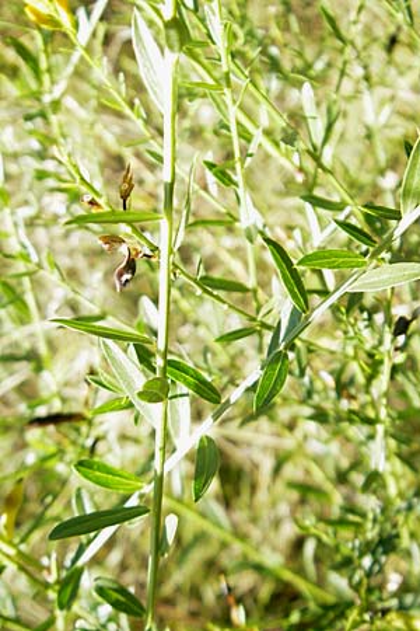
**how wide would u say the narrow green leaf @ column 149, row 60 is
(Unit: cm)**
0.6 centimeters

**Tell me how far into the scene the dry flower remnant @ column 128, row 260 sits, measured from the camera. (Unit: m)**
0.371 meters

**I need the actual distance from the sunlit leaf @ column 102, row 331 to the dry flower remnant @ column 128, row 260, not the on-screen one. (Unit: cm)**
1.9 centimeters

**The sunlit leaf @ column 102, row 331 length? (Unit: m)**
0.025 meters

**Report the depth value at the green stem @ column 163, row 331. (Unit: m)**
0.364 meters

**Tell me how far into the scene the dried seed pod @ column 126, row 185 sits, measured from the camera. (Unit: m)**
0.362 meters

